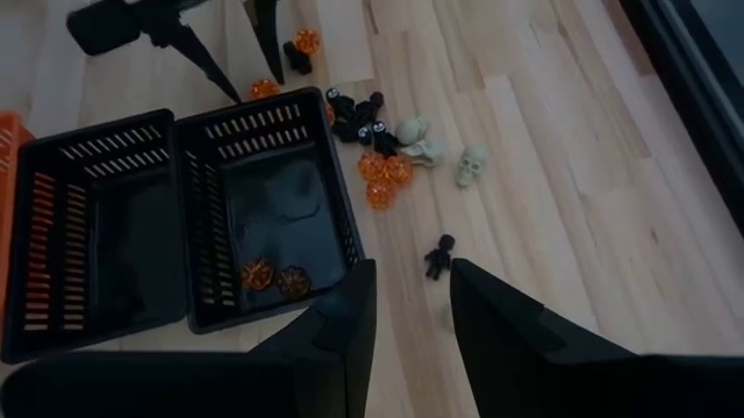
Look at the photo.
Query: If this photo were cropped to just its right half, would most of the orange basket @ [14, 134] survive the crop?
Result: no
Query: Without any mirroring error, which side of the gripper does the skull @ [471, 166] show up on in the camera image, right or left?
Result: right
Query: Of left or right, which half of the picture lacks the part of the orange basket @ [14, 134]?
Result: right
